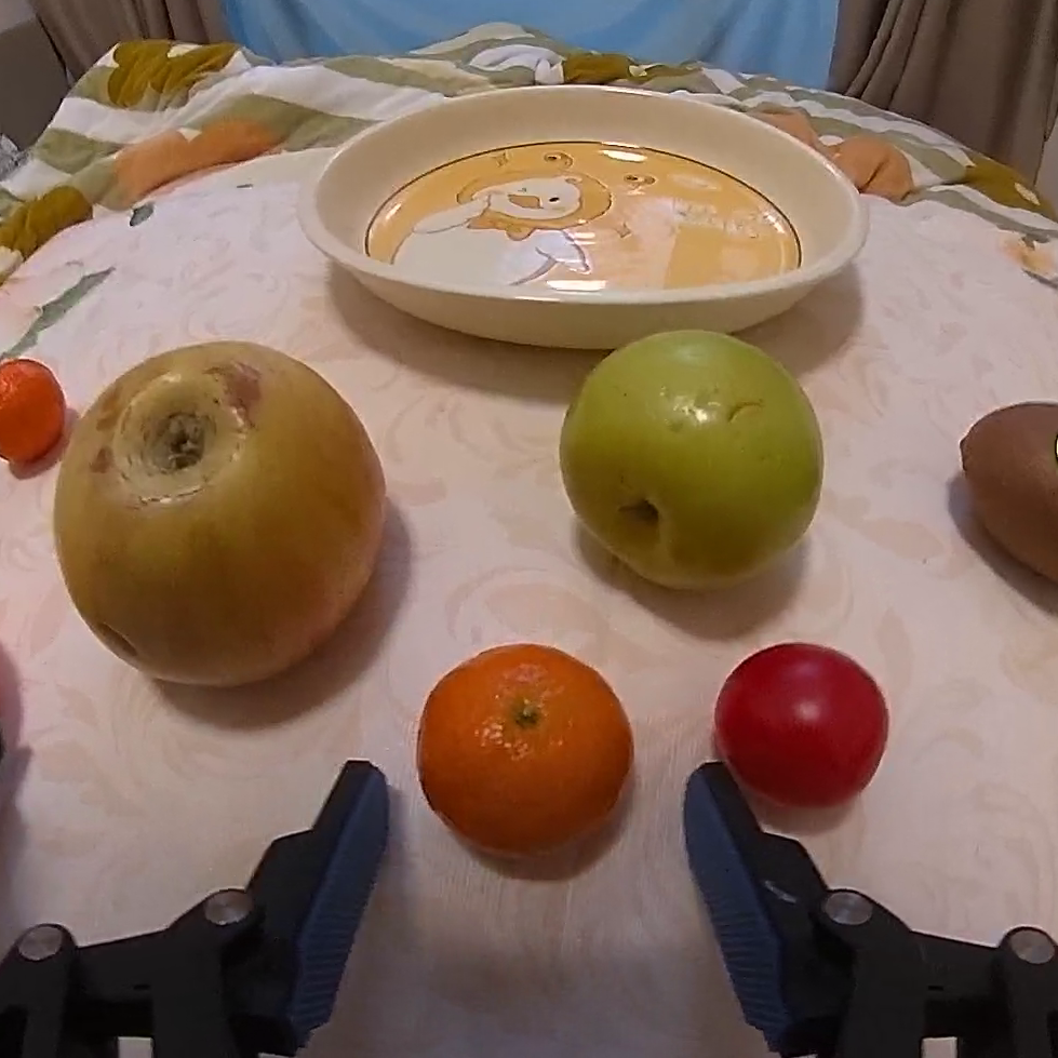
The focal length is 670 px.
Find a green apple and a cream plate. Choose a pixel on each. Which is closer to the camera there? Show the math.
Green apple: at (690, 441), depth ≈ 11.1 cm
Cream plate: at (545, 217), depth ≈ 22.1 cm
Comparison: 11.1 < 22.1
Closer: green apple
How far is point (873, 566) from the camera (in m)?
0.148
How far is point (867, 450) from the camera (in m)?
0.167
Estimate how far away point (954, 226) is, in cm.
26.2
